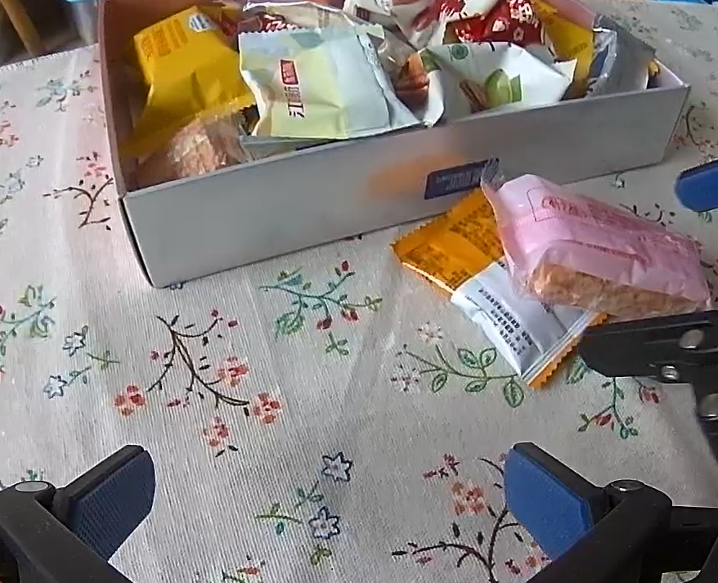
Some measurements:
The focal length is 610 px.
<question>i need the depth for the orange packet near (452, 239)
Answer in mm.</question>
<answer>Roughly 229 millimeters</answer>
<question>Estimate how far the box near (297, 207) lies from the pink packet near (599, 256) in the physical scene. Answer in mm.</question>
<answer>Roughly 105 millimeters</answer>
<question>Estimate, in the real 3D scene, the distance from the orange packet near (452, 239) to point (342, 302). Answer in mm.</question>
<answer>Roughly 48 millimeters</answer>
